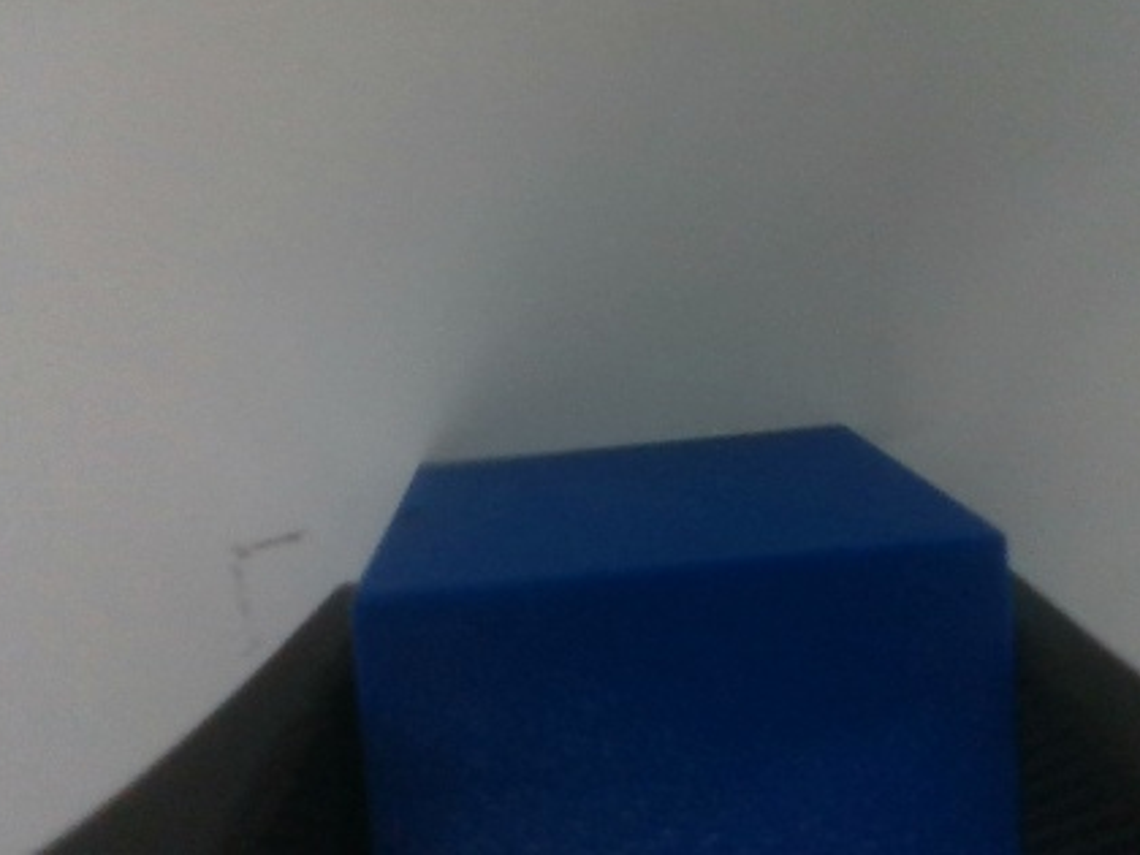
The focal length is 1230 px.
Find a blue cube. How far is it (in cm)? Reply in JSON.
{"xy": [685, 628], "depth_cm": 9.4}
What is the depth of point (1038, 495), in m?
0.139
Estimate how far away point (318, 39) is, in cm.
12.8
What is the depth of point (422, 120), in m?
0.129
